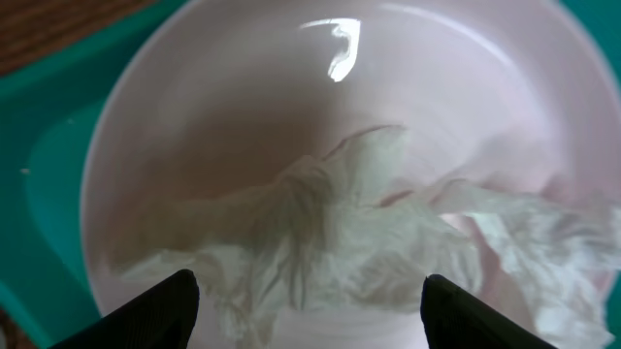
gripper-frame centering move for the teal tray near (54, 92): 8cm to the left, then 5cm up.
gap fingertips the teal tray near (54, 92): 10cm.
